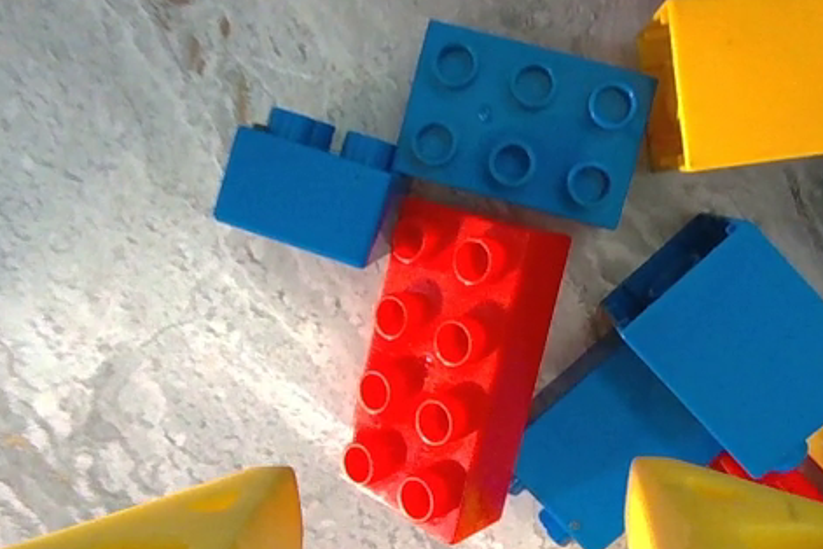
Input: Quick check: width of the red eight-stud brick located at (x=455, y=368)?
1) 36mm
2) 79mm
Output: 1) 36mm
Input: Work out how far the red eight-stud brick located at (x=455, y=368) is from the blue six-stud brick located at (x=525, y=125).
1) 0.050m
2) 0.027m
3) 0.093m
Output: 1) 0.050m
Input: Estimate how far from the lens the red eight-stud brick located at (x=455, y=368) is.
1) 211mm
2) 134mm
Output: 2) 134mm
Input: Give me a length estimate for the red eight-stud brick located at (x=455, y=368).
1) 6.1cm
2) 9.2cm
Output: 1) 6.1cm
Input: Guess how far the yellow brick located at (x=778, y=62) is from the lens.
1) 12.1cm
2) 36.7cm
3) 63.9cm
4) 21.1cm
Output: 1) 12.1cm
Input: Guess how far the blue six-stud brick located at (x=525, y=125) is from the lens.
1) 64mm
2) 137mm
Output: 2) 137mm
